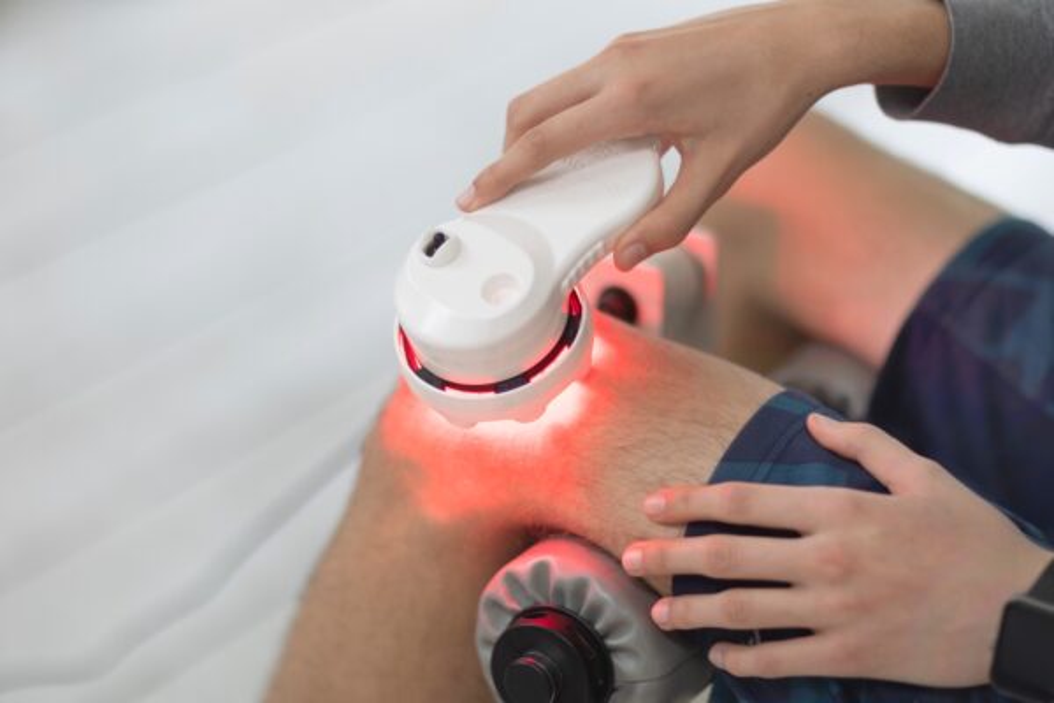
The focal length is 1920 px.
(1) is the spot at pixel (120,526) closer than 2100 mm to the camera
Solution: yes
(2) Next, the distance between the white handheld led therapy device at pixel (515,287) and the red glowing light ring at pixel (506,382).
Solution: distance from the white handheld led therapy device at pixel (515,287) to the red glowing light ring at pixel (506,382) is roughly 43 mm
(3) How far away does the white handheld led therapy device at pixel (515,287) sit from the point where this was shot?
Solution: In this image, the depth of the white handheld led therapy device at pixel (515,287) is roughly 815 mm.
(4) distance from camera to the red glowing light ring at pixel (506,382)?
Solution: From the viewpoint of this photo, the red glowing light ring at pixel (506,382) is 829 mm away.
